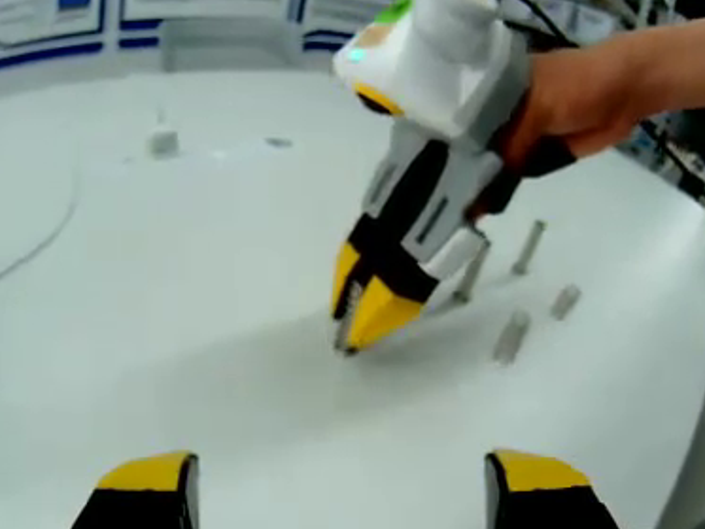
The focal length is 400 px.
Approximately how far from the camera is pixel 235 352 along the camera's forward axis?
0.782 ft

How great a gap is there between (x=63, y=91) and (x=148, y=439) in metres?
0.874

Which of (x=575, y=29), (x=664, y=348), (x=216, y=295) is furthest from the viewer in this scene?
(x=575, y=29)

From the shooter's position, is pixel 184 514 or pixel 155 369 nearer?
pixel 184 514

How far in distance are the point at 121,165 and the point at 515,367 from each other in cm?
46.1

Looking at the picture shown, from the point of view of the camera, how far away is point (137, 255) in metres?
0.290

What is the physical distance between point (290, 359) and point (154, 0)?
2089 millimetres

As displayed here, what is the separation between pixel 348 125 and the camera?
0.681 meters

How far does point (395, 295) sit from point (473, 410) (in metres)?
0.101

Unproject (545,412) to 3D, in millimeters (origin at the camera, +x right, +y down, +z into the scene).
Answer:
(135, 102, 243)

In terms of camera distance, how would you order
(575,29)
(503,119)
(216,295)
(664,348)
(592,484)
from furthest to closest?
(575,29)
(664,348)
(216,295)
(592,484)
(503,119)

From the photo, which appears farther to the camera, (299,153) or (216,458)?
(299,153)

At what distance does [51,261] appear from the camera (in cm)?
26.0

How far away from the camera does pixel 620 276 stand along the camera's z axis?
1.443 feet

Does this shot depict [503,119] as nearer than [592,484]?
Yes

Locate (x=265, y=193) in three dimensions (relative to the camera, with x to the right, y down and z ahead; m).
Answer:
(-0.091, -0.075, 0.411)

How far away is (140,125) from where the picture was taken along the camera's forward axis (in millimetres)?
528

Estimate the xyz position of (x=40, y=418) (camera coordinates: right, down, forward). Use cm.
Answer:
(-17.2, 8.6, 16.1)

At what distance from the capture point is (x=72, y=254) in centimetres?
27.3

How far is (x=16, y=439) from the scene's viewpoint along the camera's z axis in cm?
14.4

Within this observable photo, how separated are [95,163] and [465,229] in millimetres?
439

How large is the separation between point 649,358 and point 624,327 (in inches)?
1.76

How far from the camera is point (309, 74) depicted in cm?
107.0
